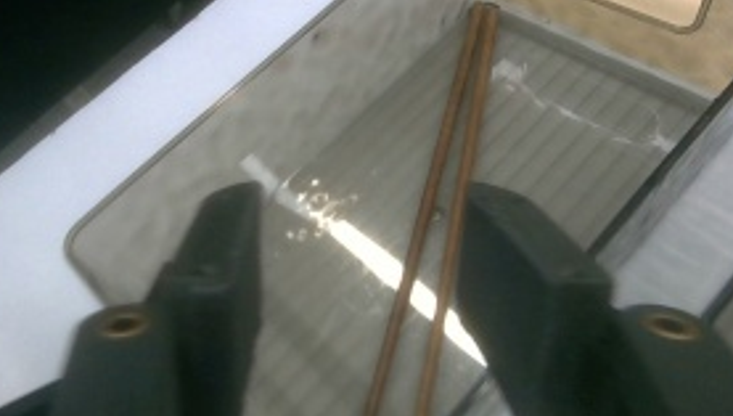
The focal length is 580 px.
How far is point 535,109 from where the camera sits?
0.30m

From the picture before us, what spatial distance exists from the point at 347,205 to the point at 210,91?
127mm

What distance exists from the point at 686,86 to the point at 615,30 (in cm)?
4.3

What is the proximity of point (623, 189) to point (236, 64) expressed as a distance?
23.0 centimetres

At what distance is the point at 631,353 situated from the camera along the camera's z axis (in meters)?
0.07

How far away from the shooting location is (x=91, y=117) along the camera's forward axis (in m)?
0.35

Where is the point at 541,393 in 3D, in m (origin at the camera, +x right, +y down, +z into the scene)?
(0.022, 0.023, 0.076)

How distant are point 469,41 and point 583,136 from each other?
0.08 metres

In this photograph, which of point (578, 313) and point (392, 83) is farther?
point (392, 83)

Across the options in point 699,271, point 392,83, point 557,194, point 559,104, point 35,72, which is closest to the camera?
point 699,271

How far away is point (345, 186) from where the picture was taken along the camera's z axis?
295 millimetres

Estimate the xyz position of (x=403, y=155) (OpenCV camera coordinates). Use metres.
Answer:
(0.018, -0.027, 0.299)

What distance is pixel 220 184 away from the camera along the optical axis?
268 mm

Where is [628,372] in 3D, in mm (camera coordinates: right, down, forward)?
(28, 18, 66)

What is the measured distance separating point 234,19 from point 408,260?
0.21 metres

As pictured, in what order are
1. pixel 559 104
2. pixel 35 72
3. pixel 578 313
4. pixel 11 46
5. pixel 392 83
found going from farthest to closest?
1. pixel 35 72
2. pixel 11 46
3. pixel 392 83
4. pixel 559 104
5. pixel 578 313

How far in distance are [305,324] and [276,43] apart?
18.7cm

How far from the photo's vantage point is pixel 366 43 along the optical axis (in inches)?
11.36

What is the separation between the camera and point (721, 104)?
0.648 ft

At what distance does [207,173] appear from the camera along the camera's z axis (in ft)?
0.84

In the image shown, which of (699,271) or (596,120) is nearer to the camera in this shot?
(699,271)

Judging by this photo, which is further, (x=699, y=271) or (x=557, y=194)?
(x=557, y=194)

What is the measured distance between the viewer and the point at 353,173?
0.30 m
